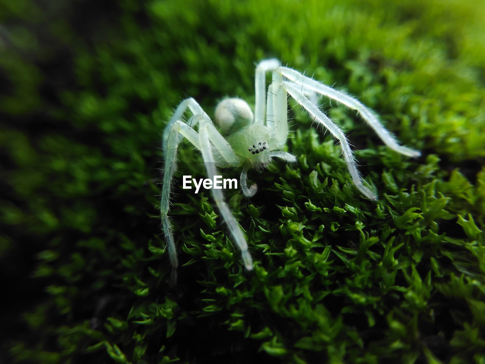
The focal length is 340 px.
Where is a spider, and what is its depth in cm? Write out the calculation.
Location: (257, 138)
Edges: (164, 179), (356, 99)
Apparent size = sqrt((356 - 164)**2 + (179 - 99)**2) = 208 px
Physical size ~ 1.7 cm
Distance from the camera = focal length * physical size / apparent size = 340 * 1.7 / 208 = 2.8 cm
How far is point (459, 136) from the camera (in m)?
0.029
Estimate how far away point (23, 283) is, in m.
0.037
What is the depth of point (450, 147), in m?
0.029
